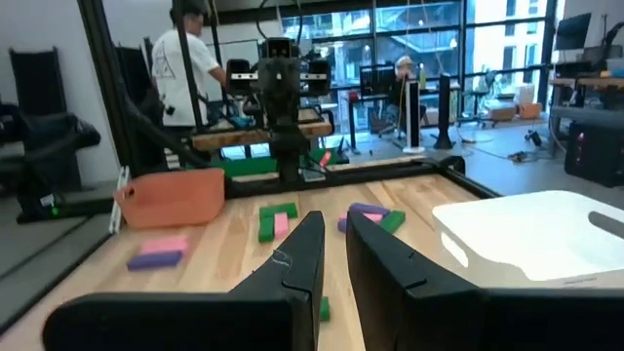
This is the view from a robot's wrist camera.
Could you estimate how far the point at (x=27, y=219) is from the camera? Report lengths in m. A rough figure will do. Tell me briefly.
Approximately 0.7 m.

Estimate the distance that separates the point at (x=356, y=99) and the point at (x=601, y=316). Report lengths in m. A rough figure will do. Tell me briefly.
The distance is about 4.6 m.

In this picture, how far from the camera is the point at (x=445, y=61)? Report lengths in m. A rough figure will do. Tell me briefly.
4.4 m or so.

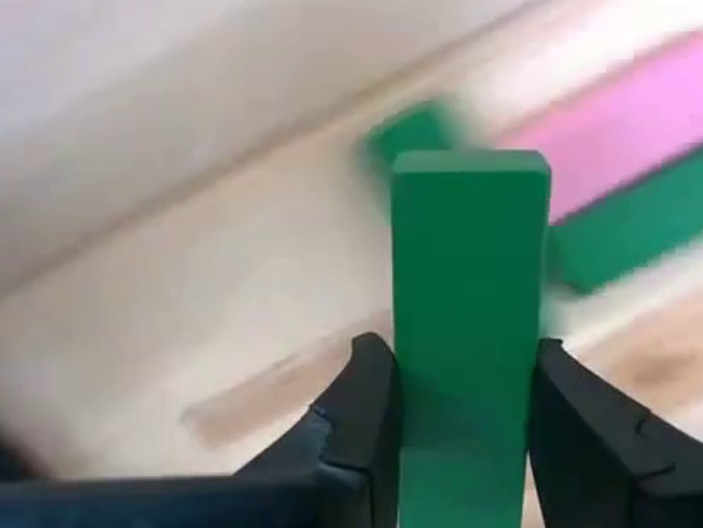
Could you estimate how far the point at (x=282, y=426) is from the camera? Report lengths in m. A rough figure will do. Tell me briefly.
Approximately 0.2 m.

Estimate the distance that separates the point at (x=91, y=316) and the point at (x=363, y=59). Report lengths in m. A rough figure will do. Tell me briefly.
The distance is about 0.1 m.

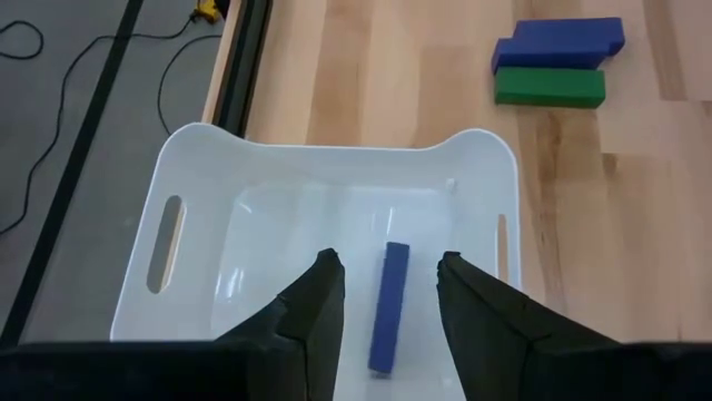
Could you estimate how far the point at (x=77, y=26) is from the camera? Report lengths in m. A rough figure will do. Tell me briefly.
Approximately 1.6 m.

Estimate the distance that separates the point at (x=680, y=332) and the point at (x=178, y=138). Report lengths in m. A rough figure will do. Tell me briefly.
The distance is about 0.3 m.

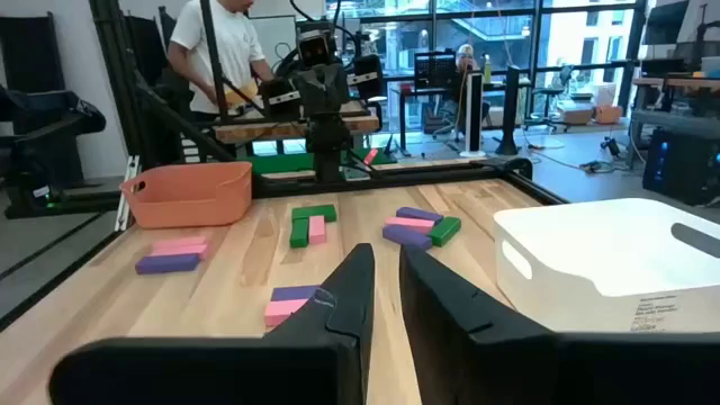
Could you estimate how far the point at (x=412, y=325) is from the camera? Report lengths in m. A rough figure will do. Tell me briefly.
Approximately 0.1 m.

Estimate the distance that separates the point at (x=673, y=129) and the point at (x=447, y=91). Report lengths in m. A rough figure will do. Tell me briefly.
The distance is about 2.2 m.

